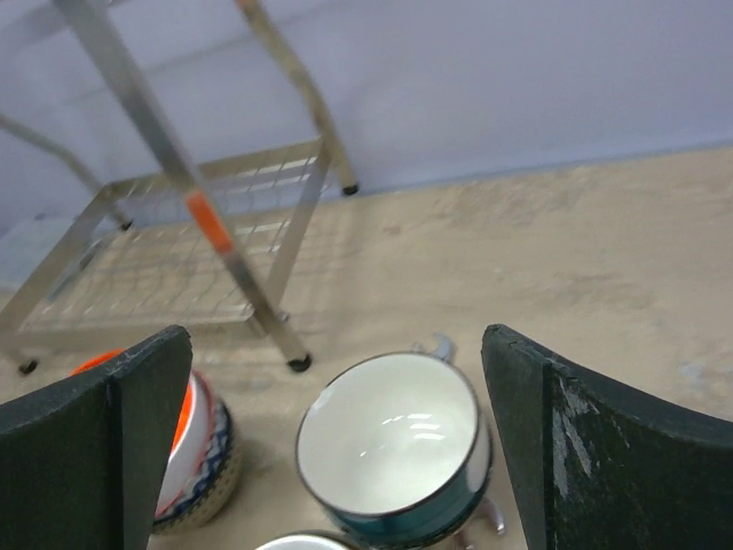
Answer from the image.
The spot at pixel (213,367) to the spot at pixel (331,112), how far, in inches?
12.6
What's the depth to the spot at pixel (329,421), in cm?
31.0
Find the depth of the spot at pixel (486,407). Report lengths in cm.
37.6
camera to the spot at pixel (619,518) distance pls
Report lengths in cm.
8.0
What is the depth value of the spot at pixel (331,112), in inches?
23.1
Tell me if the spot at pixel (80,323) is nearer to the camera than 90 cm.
Yes
